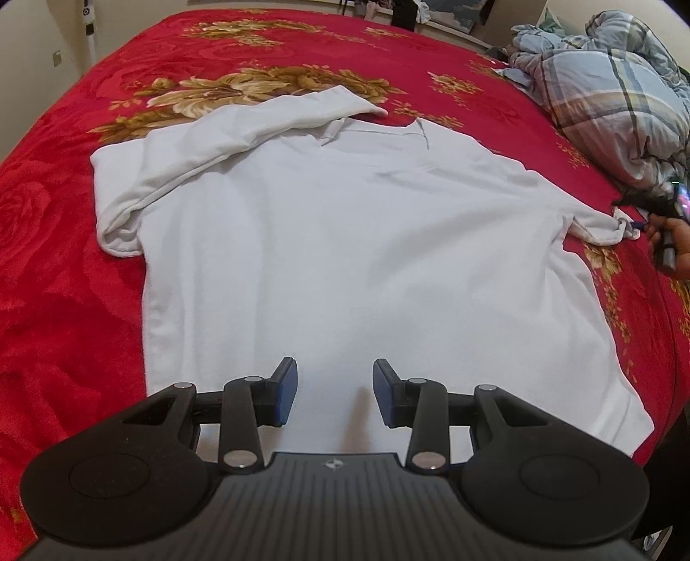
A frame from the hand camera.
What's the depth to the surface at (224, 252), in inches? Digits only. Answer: 8.4
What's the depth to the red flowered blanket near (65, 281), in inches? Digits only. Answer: 7.1
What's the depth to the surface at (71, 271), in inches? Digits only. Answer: 7.3
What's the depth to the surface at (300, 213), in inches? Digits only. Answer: 9.7
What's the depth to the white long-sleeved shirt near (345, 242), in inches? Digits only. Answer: 9.3
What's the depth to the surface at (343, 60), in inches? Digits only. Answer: 23.4
